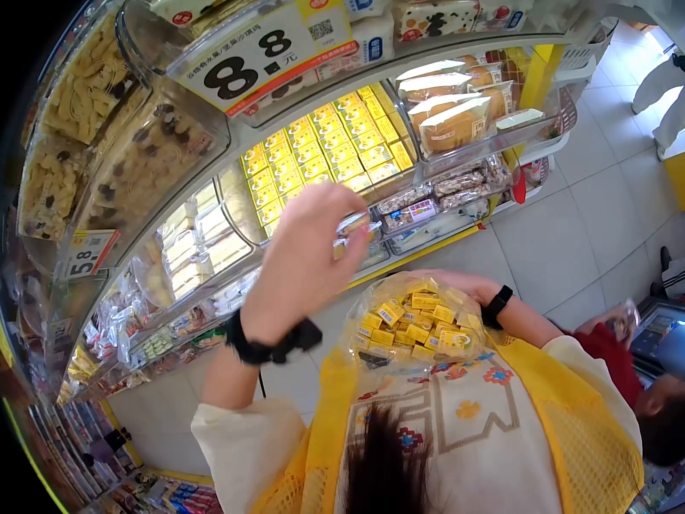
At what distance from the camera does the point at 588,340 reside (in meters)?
0.42

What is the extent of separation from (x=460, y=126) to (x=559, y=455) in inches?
13.50

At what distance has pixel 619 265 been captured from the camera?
3.252 feet

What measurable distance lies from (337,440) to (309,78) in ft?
0.98

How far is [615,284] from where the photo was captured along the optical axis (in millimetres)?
1003

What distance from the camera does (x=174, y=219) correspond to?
412mm

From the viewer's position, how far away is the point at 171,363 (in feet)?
3.38

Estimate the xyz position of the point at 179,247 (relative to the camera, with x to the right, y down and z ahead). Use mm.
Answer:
(-299, -20, 412)

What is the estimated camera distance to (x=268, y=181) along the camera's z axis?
371 millimetres

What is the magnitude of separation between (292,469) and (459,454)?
15.3 cm

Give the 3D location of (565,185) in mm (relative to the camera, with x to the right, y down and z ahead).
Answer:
(1255, -439, 1065)

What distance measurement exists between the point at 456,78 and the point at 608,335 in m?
0.76

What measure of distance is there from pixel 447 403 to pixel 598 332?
61.1 cm

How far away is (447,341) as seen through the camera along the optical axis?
265 mm

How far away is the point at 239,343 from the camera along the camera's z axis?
0.761 feet

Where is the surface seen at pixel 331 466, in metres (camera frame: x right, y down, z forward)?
(-0.019, 0.185, 0.180)

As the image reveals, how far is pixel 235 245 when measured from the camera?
381mm
